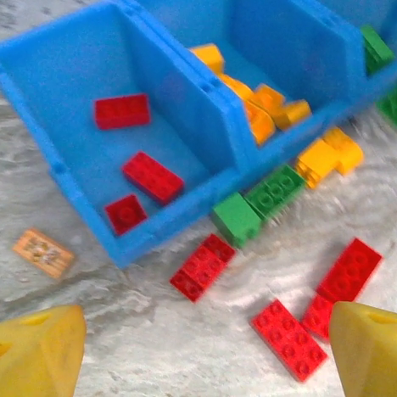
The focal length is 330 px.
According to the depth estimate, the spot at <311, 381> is 28.6 cm from the camera.
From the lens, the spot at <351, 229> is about 35.0 cm away.
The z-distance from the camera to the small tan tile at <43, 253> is 32.9 cm.
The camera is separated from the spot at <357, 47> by 32.9 cm.
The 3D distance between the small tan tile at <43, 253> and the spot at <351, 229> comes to 31.7 cm.
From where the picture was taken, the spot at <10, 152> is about 40.2 cm away.
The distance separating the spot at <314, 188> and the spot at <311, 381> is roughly 19.3 cm.
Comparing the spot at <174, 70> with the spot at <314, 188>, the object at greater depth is the spot at <314, 188>.
